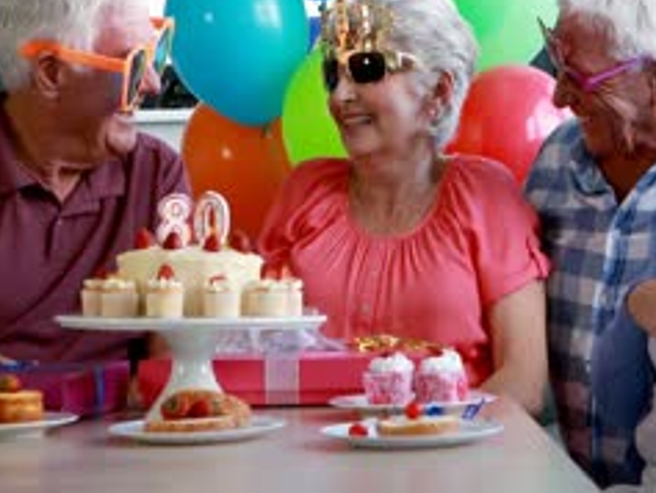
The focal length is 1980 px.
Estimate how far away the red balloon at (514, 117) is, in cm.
316.6
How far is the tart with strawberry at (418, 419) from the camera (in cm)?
198.5
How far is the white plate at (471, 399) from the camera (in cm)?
218.8
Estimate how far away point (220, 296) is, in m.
2.096
